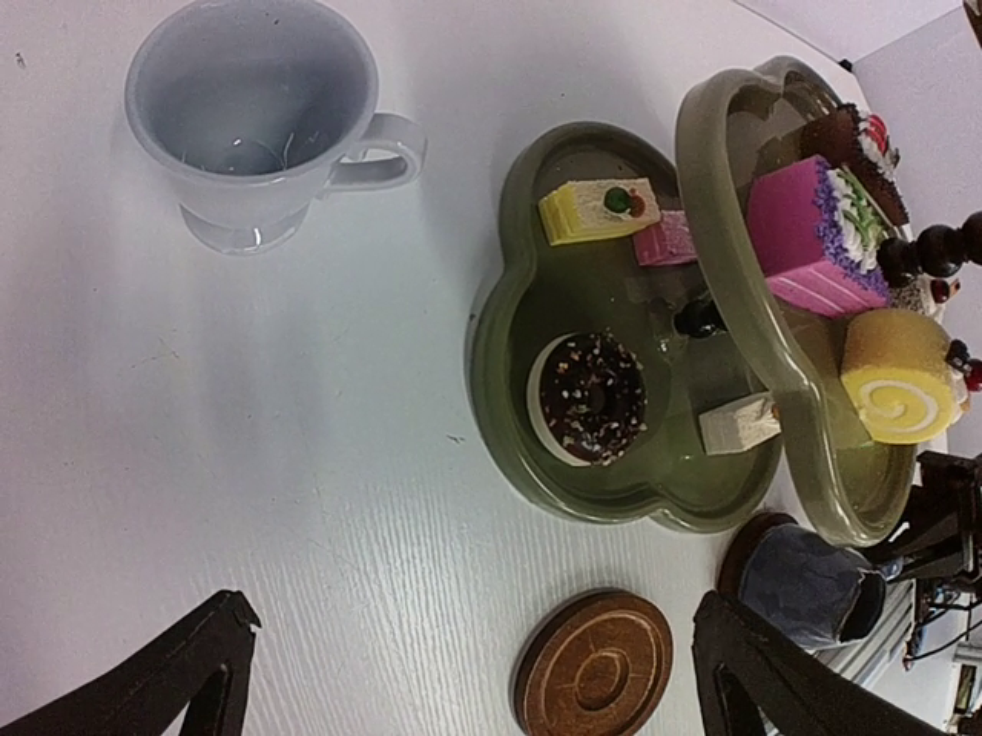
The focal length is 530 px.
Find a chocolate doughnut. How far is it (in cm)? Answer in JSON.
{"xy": [588, 399], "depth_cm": 25.1}
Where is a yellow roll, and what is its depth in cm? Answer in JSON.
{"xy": [898, 382], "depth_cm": 16.3}
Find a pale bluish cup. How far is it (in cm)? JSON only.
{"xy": [253, 92], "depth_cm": 18.7}
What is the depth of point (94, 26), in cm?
20.1
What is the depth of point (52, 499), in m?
0.173
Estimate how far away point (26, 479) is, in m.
0.168
